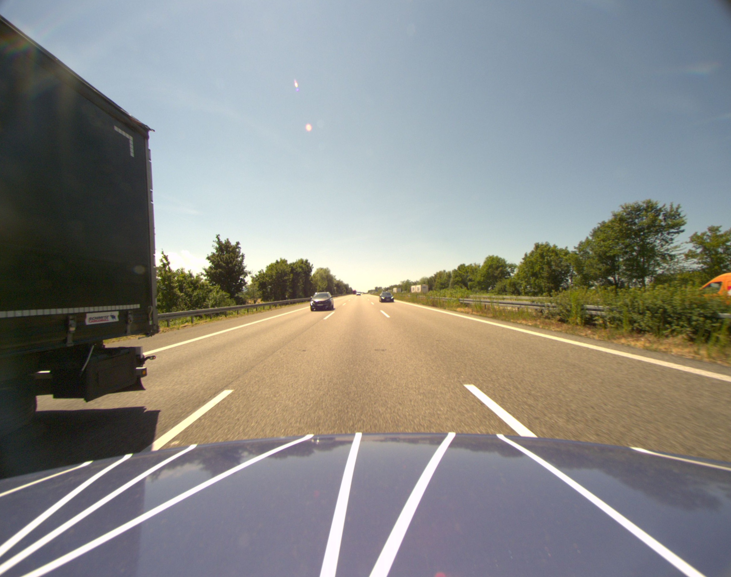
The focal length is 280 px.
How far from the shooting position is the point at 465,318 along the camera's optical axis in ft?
50.0

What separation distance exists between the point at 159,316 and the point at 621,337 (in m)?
11.1

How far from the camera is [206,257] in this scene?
31.6 metres

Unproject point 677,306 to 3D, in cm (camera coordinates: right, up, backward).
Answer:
(808, -48, -738)

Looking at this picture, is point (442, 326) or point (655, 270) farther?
point (655, 270)

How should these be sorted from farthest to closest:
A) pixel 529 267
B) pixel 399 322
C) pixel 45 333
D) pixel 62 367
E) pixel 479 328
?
pixel 529 267 → pixel 399 322 → pixel 479 328 → pixel 62 367 → pixel 45 333

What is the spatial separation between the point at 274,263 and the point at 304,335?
46.3 meters

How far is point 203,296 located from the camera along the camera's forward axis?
22681 mm

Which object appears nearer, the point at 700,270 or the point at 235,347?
the point at 235,347

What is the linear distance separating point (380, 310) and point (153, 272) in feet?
65.2

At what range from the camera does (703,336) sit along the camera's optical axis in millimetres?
5658

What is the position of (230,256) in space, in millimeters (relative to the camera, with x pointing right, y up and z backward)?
(-15284, 3552, -30744)

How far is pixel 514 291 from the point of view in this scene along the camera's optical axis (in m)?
54.7

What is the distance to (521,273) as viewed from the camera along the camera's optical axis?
174ft

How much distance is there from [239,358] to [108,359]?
3.59 meters

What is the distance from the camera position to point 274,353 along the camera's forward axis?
752 cm

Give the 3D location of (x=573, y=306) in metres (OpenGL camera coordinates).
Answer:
(7.67, -0.68, -10.42)

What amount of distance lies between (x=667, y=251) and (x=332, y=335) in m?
37.8

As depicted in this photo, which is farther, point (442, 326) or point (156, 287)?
point (442, 326)

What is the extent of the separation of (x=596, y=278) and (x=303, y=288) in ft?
171

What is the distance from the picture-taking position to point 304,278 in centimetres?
5891

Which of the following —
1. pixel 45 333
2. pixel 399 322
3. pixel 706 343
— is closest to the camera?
pixel 45 333

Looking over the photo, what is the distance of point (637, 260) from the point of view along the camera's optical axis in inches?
1181
